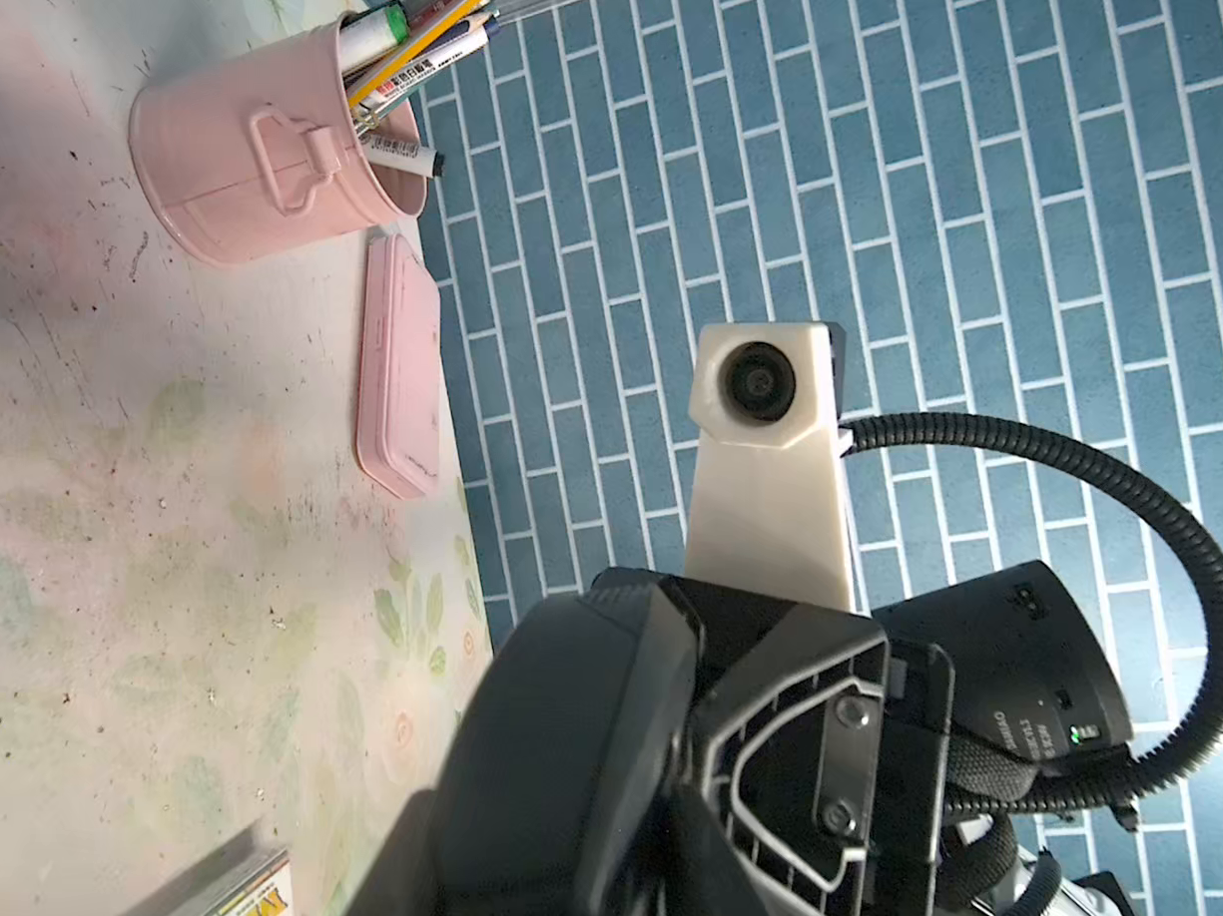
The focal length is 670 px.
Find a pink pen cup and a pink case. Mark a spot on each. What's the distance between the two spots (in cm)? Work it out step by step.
Pink pen cup: at (257, 176), depth: about 31.5 cm
Pink case: at (396, 429), depth: about 48.5 cm
Gap in the image plane: about 11.8 cm
Depth gap = 48.5 - 31.5 = 17.0 cm
Distance = sqrt(gap in the image plane^2 + depth gap^2) = sqrt(11.8^2 + 17.0^2) = 20.7 cm
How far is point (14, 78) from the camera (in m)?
0.270
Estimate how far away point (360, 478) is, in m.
0.486
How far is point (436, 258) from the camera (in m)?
0.743
